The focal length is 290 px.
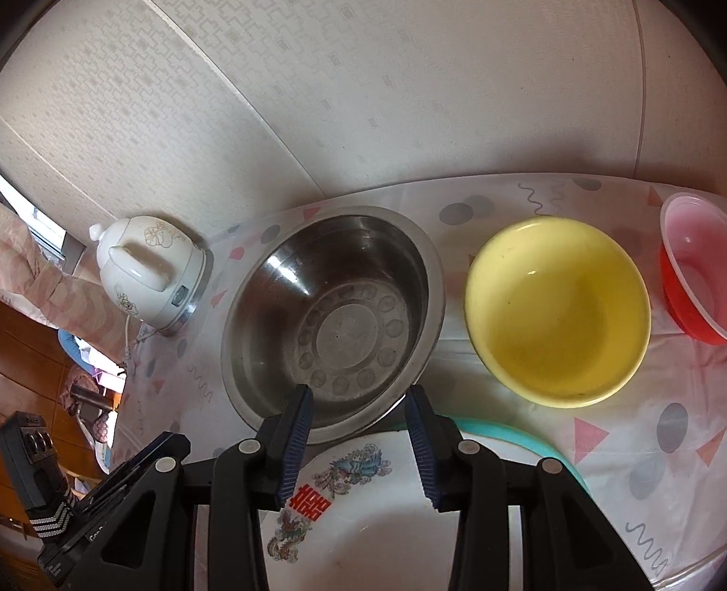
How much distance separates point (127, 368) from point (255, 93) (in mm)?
476

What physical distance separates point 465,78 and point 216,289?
37.3cm

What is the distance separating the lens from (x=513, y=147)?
0.771 ft

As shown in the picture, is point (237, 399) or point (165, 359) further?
point (165, 359)

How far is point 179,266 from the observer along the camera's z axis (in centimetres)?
33.4

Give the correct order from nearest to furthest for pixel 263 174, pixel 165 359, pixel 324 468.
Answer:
pixel 324 468 → pixel 263 174 → pixel 165 359

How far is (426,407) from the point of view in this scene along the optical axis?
0.311ft

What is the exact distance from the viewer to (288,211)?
358mm

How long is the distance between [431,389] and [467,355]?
0.03m

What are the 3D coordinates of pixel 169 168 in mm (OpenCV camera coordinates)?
(-259, -177, 298)

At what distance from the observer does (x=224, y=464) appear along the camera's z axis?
62mm

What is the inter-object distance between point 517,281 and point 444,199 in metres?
0.12

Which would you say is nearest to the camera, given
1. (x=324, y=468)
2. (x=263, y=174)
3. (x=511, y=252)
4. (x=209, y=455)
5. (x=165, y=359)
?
(x=324, y=468)

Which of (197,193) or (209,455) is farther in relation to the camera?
(197,193)

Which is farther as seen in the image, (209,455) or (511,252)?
(209,455)

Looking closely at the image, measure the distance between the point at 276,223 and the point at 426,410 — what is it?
1.067ft

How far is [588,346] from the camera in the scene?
0.14 m

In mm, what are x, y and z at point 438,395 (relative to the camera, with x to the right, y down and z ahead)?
(49, 63, 173)

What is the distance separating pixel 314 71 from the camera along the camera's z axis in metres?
0.20

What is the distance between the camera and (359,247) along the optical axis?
0.732 ft

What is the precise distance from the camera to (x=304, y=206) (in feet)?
1.15

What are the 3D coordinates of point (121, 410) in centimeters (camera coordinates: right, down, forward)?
(-44.9, 20.3, 35.9)

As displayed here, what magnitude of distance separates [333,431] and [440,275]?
0.10 m
